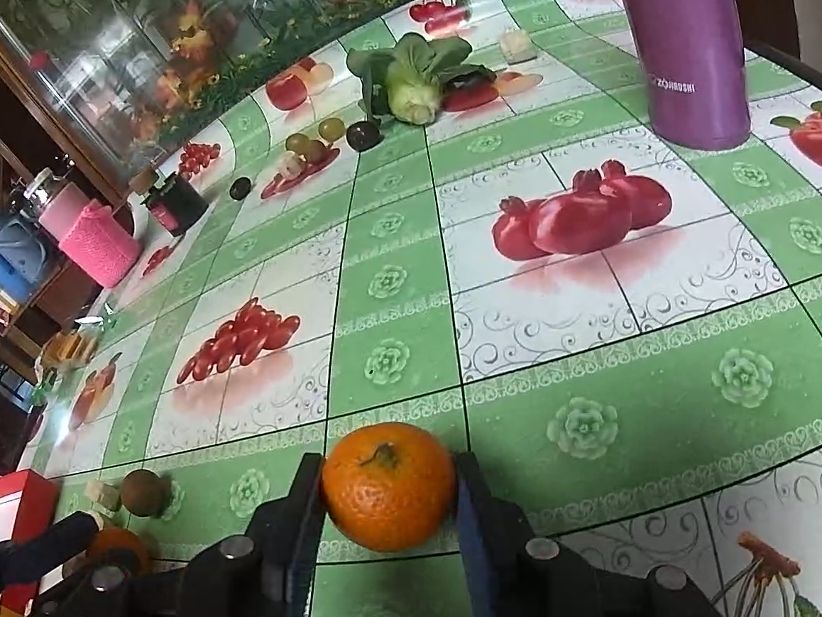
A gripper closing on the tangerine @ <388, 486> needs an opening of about 0.033 m.
